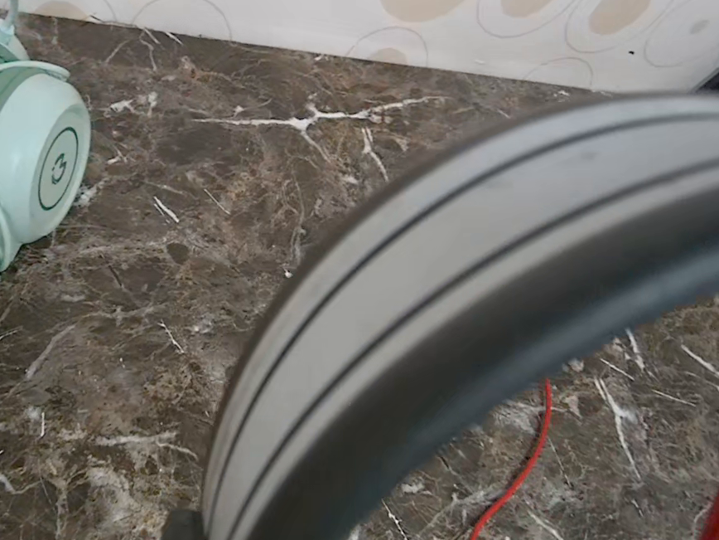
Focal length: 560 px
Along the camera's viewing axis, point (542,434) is forty-six centimetres out.
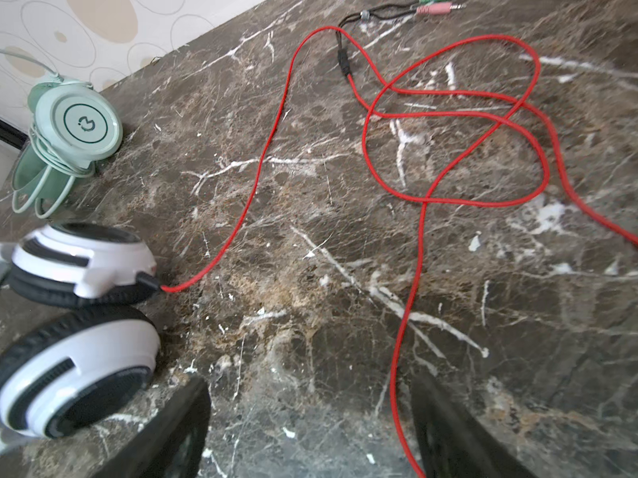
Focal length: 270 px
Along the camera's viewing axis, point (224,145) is thirty-four centimetres out.
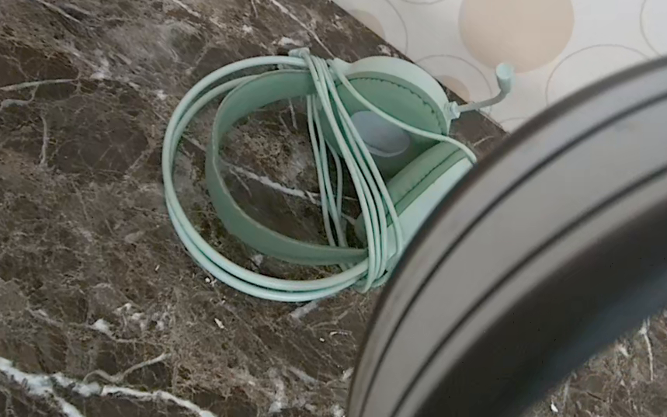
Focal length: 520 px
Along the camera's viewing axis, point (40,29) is thirty-eight centimetres out.
